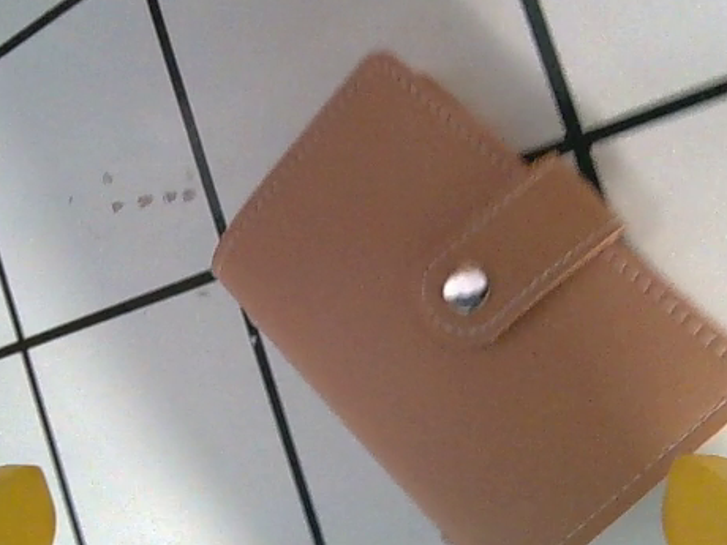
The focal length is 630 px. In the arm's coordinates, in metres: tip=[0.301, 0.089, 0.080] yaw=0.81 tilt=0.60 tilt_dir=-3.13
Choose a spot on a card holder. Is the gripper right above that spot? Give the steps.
Card holder: at (490, 323)
Where the gripper would land: (450, 408)
Error right in the picture ≈ 0.010 m
Error up in the picture ≈ 0.020 m
Picture right, in the arm's axes = (cos(yaw), sin(yaw)) = (cos(0.81), sin(0.81)) = (0.689, 0.724)
Picture up, in the arm's axes = (-sin(yaw), cos(yaw)) = (-0.724, 0.689)
Move = error right · picture right + error up · picture up = 0.010 · (0.689, 0.724) + 0.020 · (-0.724, 0.689) = (-0.008, 0.021) m
Target = tip + move = (0.301, 0.089) + (-0.008, 0.021) = (0.293, 0.110) m
Distance to move = √((-0.008)² + 0.021²) = 0.022 m
Lined up (within 0.02 m)? 0.022 ≥ 0.02, so no
